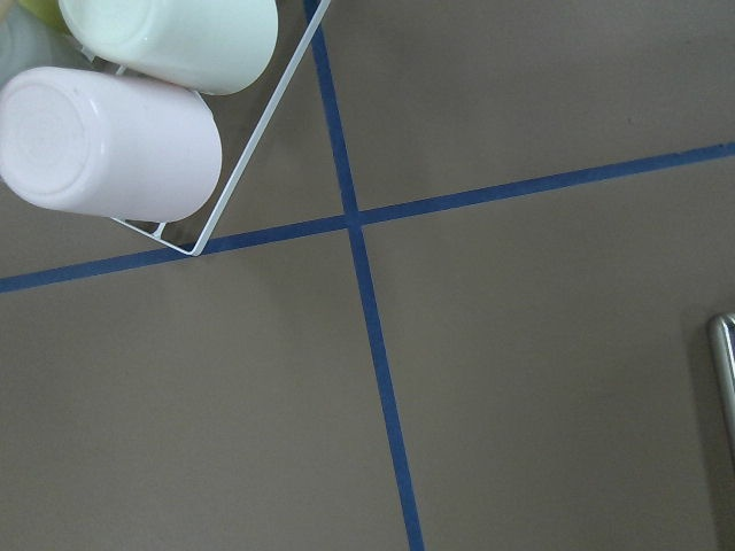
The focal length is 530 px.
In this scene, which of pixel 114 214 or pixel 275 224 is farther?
pixel 275 224

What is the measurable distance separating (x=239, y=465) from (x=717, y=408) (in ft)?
1.090

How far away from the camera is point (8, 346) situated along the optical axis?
1.214 feet

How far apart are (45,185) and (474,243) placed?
0.846 ft

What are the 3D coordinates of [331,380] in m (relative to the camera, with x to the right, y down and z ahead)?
(-0.025, 0.070, 0.369)

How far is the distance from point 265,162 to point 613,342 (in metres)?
0.272

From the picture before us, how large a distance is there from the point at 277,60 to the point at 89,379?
258 millimetres

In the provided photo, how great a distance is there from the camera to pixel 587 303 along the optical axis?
14.58 inches

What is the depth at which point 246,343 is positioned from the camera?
1.214 ft

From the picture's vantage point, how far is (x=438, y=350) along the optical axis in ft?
1.213

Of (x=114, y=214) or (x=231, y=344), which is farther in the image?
(x=231, y=344)

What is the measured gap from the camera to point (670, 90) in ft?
1.230

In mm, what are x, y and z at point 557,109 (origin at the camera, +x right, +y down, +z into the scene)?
(133, -119, 375)

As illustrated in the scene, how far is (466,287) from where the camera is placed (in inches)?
14.60

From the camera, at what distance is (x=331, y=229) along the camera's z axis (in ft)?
1.222

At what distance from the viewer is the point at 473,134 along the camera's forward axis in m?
0.374

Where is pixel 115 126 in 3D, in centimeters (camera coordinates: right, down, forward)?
(-10.4, -6.3, 22.0)

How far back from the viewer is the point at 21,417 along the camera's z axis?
369mm

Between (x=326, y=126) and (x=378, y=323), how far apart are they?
0.142m

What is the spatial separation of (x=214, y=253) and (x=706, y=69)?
37.0 centimetres
